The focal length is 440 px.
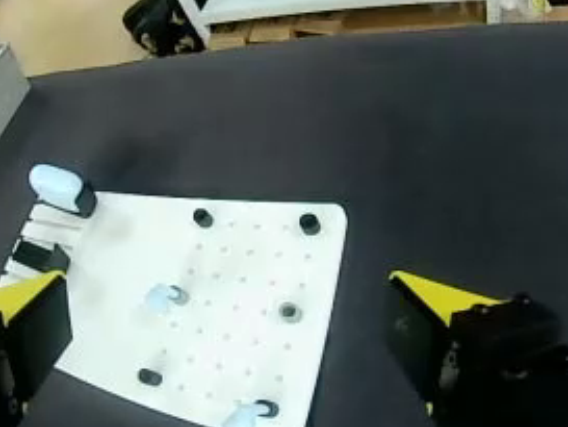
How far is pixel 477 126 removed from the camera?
0.30m

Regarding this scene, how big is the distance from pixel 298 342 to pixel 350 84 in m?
0.21

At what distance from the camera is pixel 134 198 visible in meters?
0.36

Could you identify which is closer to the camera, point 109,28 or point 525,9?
point 525,9

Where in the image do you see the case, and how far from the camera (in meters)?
(63, 190), 0.328 meters

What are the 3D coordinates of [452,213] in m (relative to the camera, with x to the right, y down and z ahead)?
(0.110, 0.003, 0.275)

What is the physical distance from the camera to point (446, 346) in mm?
82

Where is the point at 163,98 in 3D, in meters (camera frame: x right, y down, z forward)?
(-0.121, -0.113, 0.420)

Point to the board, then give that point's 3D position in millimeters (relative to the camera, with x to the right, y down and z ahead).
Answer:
(246, 265), at (-25, 35, 296)

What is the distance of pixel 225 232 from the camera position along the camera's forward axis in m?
0.31

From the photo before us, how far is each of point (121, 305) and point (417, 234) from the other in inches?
8.35

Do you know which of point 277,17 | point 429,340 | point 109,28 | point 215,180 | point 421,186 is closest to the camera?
point 429,340

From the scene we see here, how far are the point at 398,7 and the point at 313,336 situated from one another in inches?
60.33

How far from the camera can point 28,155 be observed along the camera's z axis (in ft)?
1.47

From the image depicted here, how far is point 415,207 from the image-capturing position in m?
0.28

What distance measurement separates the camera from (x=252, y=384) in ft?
0.83

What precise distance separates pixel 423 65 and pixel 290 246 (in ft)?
0.62

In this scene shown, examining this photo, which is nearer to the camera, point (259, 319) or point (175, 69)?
point (259, 319)

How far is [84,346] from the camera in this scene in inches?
11.65
